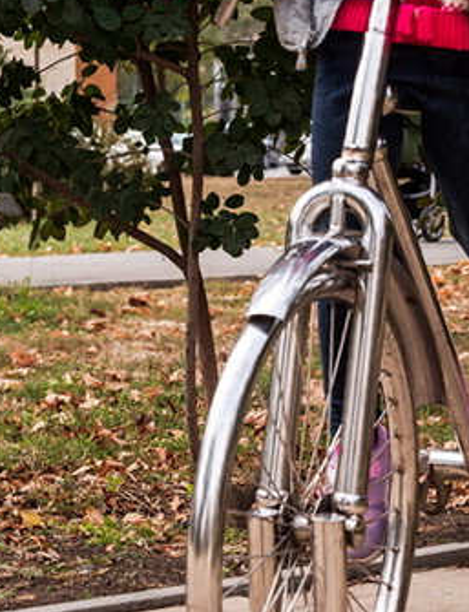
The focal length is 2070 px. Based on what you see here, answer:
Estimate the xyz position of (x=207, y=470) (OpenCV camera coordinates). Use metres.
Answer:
(-0.04, 0.23, 2.92)

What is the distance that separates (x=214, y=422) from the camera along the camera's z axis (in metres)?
2.92

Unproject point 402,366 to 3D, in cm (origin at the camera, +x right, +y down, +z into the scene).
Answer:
(28, 10, 350)

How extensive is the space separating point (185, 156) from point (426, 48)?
1989 millimetres

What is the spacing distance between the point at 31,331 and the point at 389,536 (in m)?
6.65

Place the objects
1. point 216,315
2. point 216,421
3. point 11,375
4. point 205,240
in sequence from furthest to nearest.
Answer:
point 216,315, point 11,375, point 205,240, point 216,421

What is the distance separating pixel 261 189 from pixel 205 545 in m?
19.1

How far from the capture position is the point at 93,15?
4983mm

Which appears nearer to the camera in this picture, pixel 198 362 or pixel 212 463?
pixel 212 463

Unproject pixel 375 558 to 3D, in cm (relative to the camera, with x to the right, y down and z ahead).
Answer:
(24, 42, 352)

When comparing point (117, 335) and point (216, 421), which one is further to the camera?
point (117, 335)

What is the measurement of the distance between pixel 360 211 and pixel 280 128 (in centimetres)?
196

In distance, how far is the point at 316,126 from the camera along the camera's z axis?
11.6 feet

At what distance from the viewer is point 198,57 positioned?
519cm

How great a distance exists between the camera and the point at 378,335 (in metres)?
3.21

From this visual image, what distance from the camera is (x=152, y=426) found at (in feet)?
24.6

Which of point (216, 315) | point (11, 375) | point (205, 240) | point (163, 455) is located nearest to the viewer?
point (205, 240)

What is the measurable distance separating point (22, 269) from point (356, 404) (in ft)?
34.0

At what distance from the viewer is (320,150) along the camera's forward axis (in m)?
3.54

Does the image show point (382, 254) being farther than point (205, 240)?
No

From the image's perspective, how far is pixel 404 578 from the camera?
351 cm

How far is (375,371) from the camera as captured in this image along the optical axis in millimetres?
3190

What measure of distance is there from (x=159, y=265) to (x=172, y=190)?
791 centimetres
